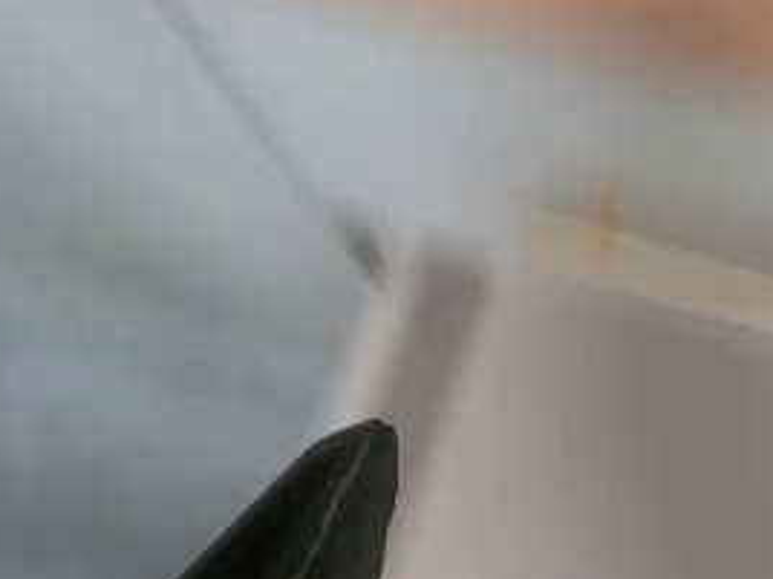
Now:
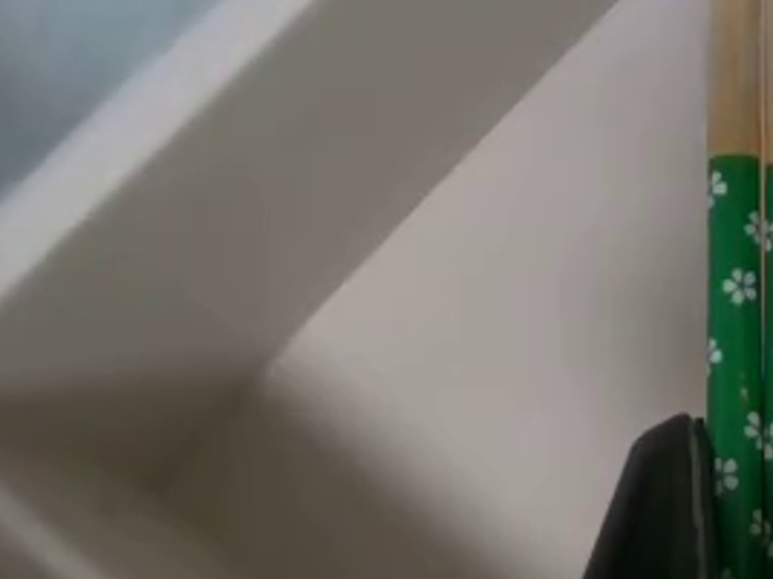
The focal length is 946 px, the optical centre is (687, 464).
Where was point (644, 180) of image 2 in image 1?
[522, 542]
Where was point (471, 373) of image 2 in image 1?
out of view
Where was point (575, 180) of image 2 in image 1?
[482, 561]
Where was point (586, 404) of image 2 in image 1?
out of view
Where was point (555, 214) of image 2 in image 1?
out of view
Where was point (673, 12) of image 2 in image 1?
[496, 433]
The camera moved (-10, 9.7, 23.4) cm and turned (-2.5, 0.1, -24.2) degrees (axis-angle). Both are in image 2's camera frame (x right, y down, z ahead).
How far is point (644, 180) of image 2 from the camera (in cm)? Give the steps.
In image 1: (522, 542)
Lens distortion: small
With the camera's turn undone = (522, 542) rotated by (2.5, -0.1, 24.2) degrees = (512, 427)
Shift in y = 427 - 180 = 247 px
Pixels from centre = 427 - 464 = -37 px
Depth = (focal length · move down - pixels from centre · move ahead) / shift = (946 · 9.7 - (-37) · 23.4) / 247 = (9176.2 - (-865.8)) / 247 = 10042 / 247 = 40.7 cm
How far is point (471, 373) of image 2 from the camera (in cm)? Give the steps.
In image 1: out of view, so can't triangulate
Depth by eye ≈ 38.7 cm
